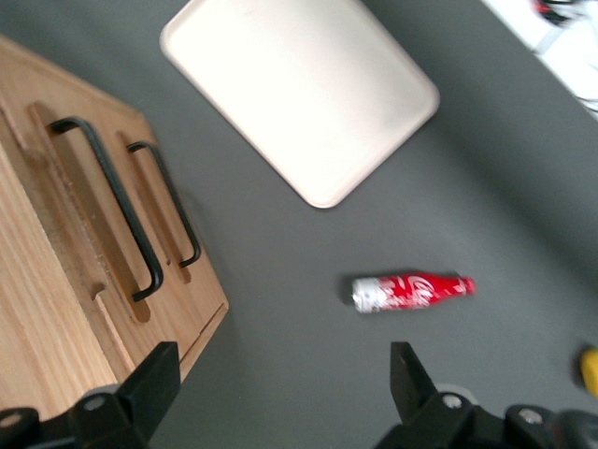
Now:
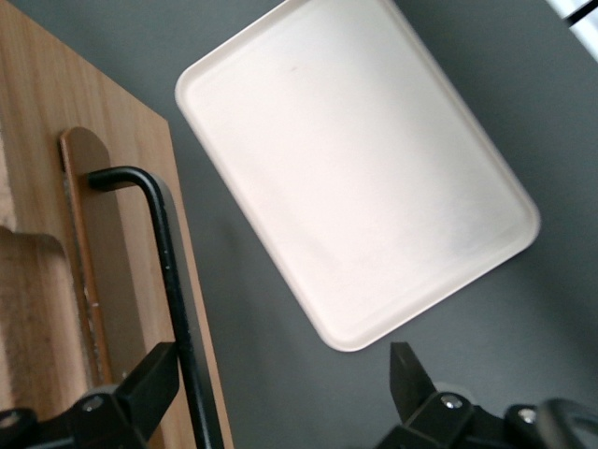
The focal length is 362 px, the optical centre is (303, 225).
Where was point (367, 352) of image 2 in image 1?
[339, 208]
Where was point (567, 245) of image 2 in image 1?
[458, 108]
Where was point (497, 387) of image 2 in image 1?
[427, 212]
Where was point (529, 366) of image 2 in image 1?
[445, 194]
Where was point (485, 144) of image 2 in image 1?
[394, 46]
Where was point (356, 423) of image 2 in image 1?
[340, 257]
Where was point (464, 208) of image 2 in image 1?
[387, 94]
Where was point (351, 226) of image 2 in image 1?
[312, 122]
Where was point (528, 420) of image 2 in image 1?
on the gripper
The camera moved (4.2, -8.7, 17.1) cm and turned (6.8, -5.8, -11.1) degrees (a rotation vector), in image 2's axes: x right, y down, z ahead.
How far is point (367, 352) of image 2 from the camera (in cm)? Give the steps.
Match in image 1: (339, 208)
Lens distortion: small
With the camera's turn undone = (339, 208) rotated by (-6.8, 5.8, 11.1) degrees = (375, 262)
Parallax in y = 262 - 352 = -90 px
Pixels from centre = 262 - 225 = 37 px
Depth = (focal length × move down - pixels from centre × move ahead) / parallax = (362 × (-8.7) - 37 × 17.1) / (-90) = (-3149.4 - 632.7) / (-90) = -3782.1 / (-90) = 42.0 cm
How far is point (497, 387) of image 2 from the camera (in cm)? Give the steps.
Match in image 1: (427, 212)
Lens distortion: small
With the camera's turn undone = (427, 212) rotated by (-6.8, 5.8, 11.1) degrees = (466, 284)
Parallax in y = 284 - 387 = -103 px
Pixels from centre = 284 - 225 = 59 px
Depth = (focal length × move down - pixels from centre × move ahead) / parallax = (362 × (-8.7) - 59 × 17.1) / (-103) = (-3149.4 - 1008.9) / (-103) = -4158.3 / (-103) = 40.4 cm
